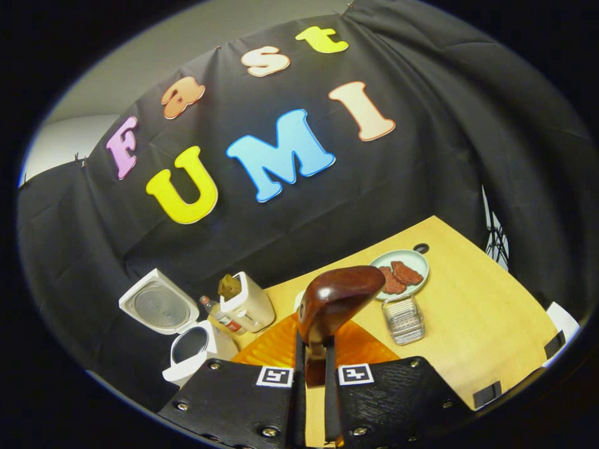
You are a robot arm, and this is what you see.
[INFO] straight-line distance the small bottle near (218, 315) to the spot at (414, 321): 581 millimeters
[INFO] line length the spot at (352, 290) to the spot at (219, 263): 885 millimeters
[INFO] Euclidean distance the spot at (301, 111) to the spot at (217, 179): 446 millimeters
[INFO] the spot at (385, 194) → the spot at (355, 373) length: 791 millimeters
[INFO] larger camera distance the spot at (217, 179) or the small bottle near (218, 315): the spot at (217, 179)
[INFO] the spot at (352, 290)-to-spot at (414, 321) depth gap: 235 millimeters
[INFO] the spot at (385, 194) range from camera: 749 millimeters
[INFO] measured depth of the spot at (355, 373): 58 millimeters
